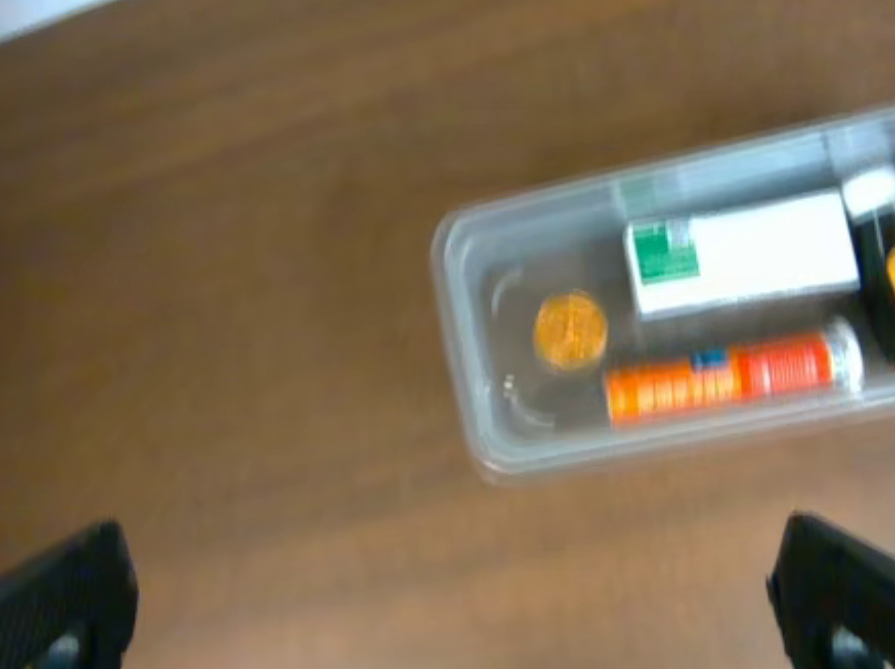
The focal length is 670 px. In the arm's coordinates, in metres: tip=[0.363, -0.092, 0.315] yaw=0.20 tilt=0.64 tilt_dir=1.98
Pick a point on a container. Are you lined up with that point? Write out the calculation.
Container: pixel (533, 226)
Going straight down, the gripper lands at: (538, 459)
Offset right in the image ≈ 0.001 m
Offset up in the image ≈ 0.125 m
Image right, in the arm's axes = (cos(yaw), sin(yaw)) = (cos(0.20), sin(0.20)) = (0.980, 0.199)
Image up, in the arm's axes = (-sin(yaw), cos(yaw)) = (-0.199, 0.980)
Move = offset right · image right + offset up · image up = 0.001 · (0.980, 0.199) + 0.125 · (-0.199, 0.980) = (-0.024, 0.123) m
Target = tip + move = (0.363, -0.092) + (-0.024, 0.123) = (0.339, 0.031) m
Distance to move = √((-0.024)² + 0.123²) = 0.125 m
Lined up (within 0.02 m)? 0.125 ≥ 0.02, so no
